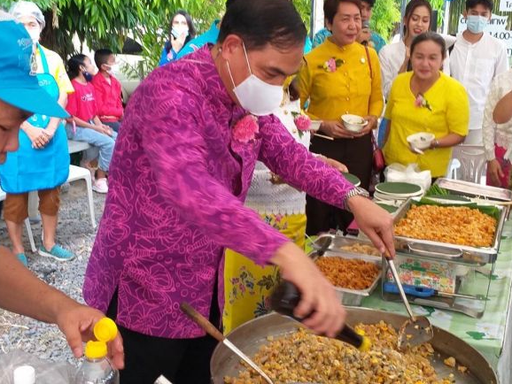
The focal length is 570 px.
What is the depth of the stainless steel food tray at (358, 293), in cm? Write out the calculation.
Endpoints: (321, 257), (381, 257)
Actual span ≈ 20.0 cm
Span in the image = 381 - 321 = 60 px
Depth = focal length · actual span / span in the image = 570 · 20.0 / 60 = 190.0 cm
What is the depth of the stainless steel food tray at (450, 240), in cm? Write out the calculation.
Endpoints: (394, 225), (498, 236)
Actual span ≈ 33.6 cm
Span in the image = √((498 - 394)² + (236 - 225)²) = 105 px
Depth = focal length · actual span / span in the image = 570 · 33.6 / 105 = 182.4 cm
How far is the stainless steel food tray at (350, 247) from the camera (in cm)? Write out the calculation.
Endpoints: (312, 242), (376, 248)
Actual span ≈ 25.9 cm
Span in the image = √((376 - 312)² + (248 - 242)²) = 64 px
Depth = focal length · actual span / span in the image = 570 · 25.9 / 64 = 230.7 cm
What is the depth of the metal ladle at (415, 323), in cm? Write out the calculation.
Endpoints: (392, 259), (404, 348)
Actual span ≈ 26.0 cm
Span in the image = √((404 - 392)² + (348 - 259)²) = 90 px
Depth = focal length · actual span / span in the image = 570 · 26.0 / 90 = 164.7 cm
